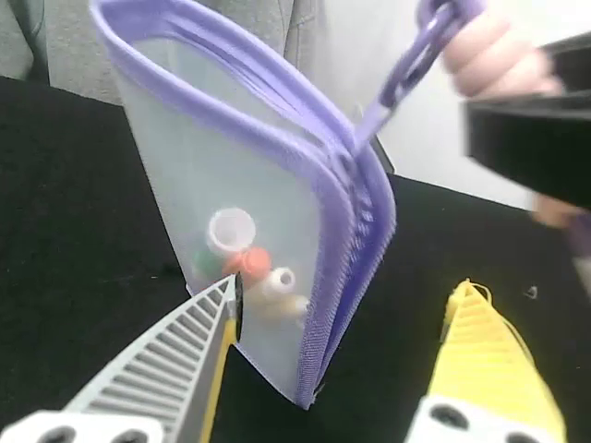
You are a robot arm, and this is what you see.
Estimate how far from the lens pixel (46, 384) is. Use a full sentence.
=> The distance from the camera to pixel (46, 384) is 10.3 in.
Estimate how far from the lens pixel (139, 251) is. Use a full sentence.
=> The distance from the camera to pixel (139, 251) is 13.8 in.
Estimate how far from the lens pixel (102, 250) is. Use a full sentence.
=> The distance from the camera to pixel (102, 250) is 13.4 in.
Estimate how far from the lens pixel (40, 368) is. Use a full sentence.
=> The distance from the camera to pixel (40, 368) is 10.5 in.
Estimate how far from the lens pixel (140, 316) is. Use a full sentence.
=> The distance from the camera to pixel (140, 316) is 12.2 in.
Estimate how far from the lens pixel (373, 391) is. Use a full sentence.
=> The distance from the camera to pixel (373, 391) is 12.8 in.
